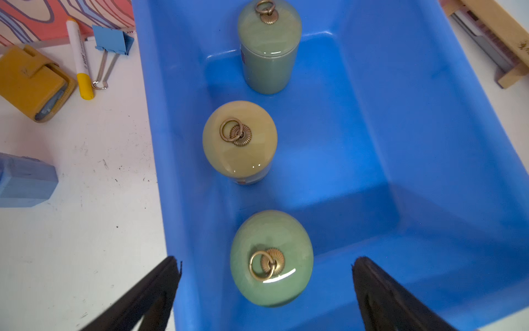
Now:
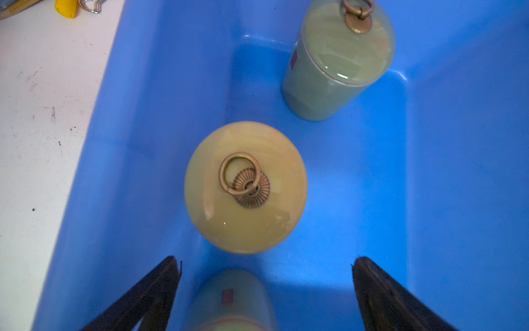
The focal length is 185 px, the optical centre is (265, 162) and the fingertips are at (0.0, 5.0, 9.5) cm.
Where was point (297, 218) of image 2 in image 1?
[272, 146]
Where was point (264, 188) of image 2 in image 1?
[247, 132]
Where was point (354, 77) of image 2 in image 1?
[284, 49]
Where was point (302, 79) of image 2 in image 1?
[254, 67]
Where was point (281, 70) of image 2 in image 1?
[240, 67]
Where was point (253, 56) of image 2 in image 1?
[218, 67]
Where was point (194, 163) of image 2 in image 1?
[205, 137]
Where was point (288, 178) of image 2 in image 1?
[260, 123]
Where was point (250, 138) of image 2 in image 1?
[230, 109]
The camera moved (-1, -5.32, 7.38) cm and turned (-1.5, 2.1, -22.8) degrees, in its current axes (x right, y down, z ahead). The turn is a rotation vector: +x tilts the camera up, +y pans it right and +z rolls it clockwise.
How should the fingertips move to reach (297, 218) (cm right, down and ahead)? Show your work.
In image 1: (272, 146)
Lens distortion: small, but non-square pixels can throw off triangulation
Estimated depth ~ 11.8 cm
Right of the camera ~ 2.0 cm
Down from the camera ~ 3.3 cm
From the fingertips = (right, down, depth) - fingertips = (2.0, 3.3, 11.8) - (0.0, 5.0, 9.5) = (2.0, -1.7, 2.3) cm
If I closed now, would that point be between the fingertips? no
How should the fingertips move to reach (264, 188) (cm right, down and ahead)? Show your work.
In image 1: (247, 132)
Lens distortion: small
Corrected for the turn = (247, 132) rotated by (1.5, -2.1, 22.8) degrees = (254, 121)
Parallax in y = 121 - 188 = -67 px
Pixels from centre = 121 - 162 = -41 px
Depth = (focal length * move down - pixels from centre * move ahead) / parallax = (185 * (-5.32) - (-41) * 7.38) / (-67) = (-984.2 - (-302.58)) / (-67) = -681.62 / (-67) = 10.2 cm
Right of the camera = (x - centre x) * depth / focal length = (264 - 265) * 10.2 / 185 = -0.1 cm
Down from the camera = (y - centre y) * depth / focal length = (188 - 162) * 10.2 / 185 = 1.4 cm
From the fingertips = (right, down, depth) - fingertips = (-0.1, 1.4, 10.2) - (0.0, 5.0, 9.5) = (-0.1, -3.6, 0.7) cm
If I closed now, would that point be between the fingertips? no
